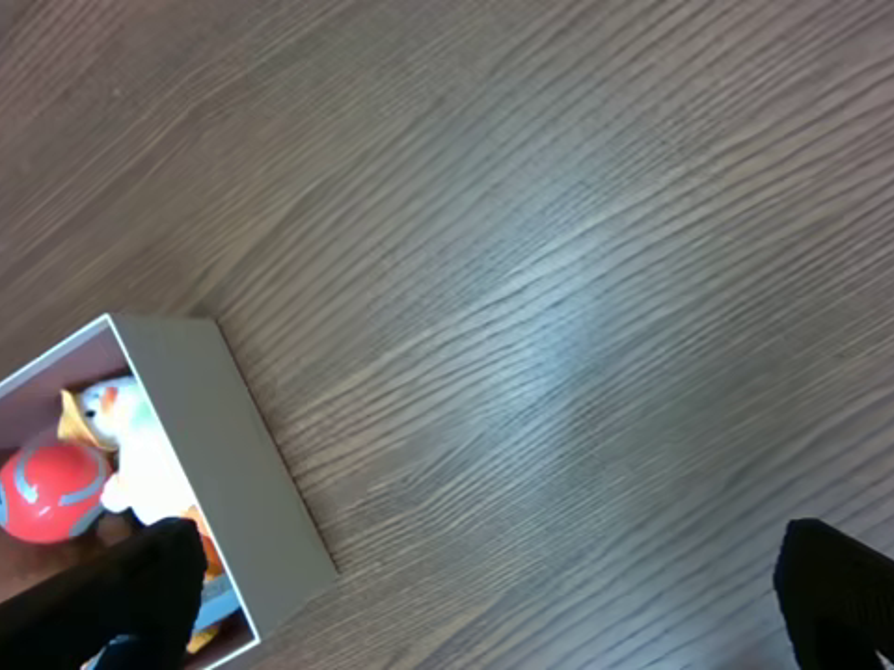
1. Tell me how far the end effector's fingertips are from the red ball-shaped toy.
1: 75 centimetres 2: 34 centimetres 3: 356 centimetres 4: 163 centimetres
2
